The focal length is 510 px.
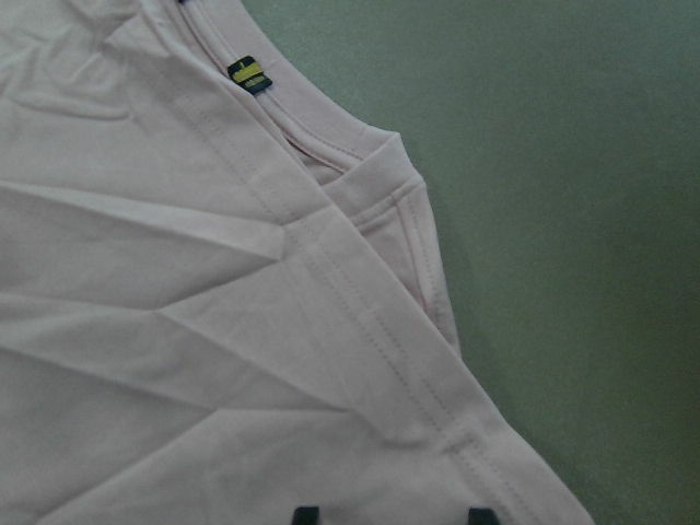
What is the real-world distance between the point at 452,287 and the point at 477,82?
0.290ft

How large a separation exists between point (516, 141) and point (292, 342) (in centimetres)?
11.6

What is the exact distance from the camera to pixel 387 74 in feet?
0.68

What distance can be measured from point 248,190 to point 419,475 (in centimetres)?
11.4

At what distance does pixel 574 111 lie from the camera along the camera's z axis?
0.669ft

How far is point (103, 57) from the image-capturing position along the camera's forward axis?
0.20 m

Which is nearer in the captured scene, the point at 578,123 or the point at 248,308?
the point at 248,308

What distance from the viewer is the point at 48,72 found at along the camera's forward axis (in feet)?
0.66

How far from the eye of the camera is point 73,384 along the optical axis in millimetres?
165

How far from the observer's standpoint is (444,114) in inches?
7.96

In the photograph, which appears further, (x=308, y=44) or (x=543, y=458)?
(x=308, y=44)

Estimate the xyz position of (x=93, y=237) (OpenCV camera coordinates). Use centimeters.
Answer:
(-9.2, -0.8, 18.1)

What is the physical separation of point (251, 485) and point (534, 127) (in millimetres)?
167

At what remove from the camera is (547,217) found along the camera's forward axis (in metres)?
0.19

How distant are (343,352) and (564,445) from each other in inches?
3.04

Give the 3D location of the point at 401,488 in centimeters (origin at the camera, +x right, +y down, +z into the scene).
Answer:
(1.6, 7.1, 15.7)

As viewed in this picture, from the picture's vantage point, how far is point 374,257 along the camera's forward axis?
0.18 metres

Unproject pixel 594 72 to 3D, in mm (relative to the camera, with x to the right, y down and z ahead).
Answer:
(101, -78, 210)

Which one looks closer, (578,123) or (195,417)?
(195,417)

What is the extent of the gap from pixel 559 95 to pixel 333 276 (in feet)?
0.39

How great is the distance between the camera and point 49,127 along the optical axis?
195 mm
